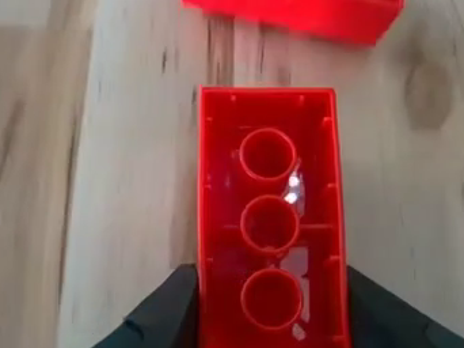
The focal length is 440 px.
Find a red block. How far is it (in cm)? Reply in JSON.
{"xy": [273, 337], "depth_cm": 8.8}
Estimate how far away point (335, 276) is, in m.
0.089
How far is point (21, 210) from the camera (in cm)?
11.8
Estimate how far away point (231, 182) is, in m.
0.098
